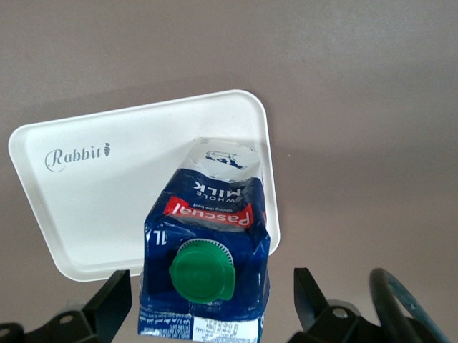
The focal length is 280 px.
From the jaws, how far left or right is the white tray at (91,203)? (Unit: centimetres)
16.5 centimetres left
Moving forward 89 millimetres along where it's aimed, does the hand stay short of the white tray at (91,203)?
yes
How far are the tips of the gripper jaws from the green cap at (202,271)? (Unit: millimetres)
approx. 25 millimetres
